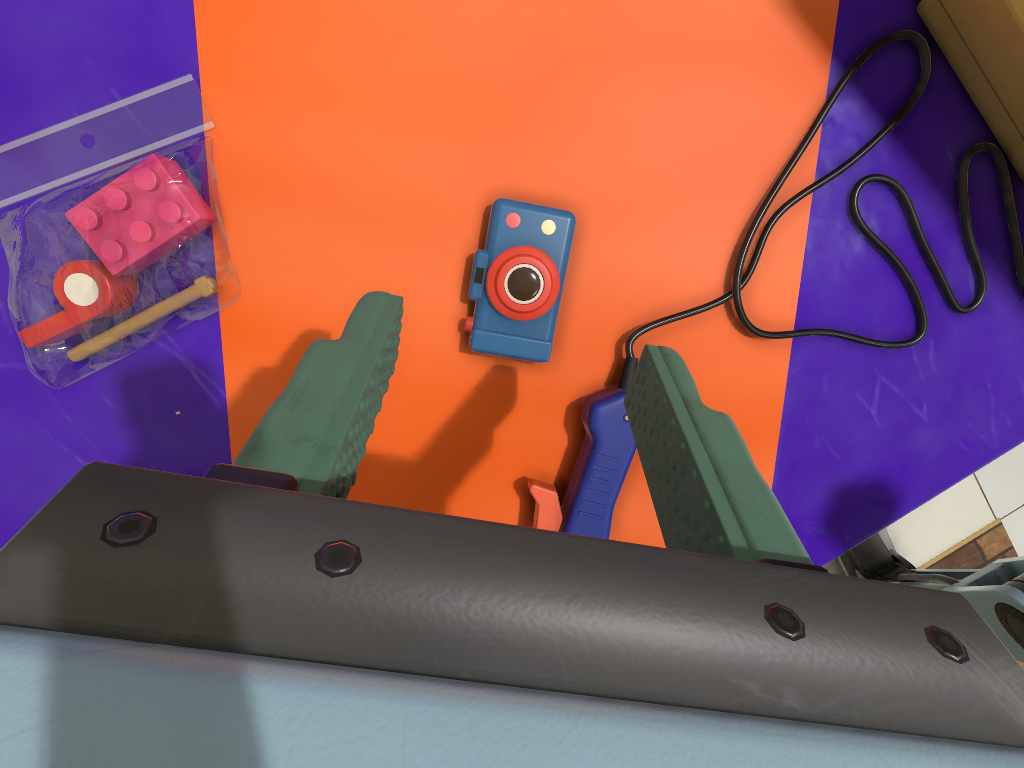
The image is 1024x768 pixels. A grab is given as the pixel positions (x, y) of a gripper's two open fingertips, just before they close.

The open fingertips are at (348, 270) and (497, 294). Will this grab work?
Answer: No

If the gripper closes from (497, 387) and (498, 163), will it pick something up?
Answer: Yes

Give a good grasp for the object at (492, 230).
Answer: [[443, 267], [587, 295]]

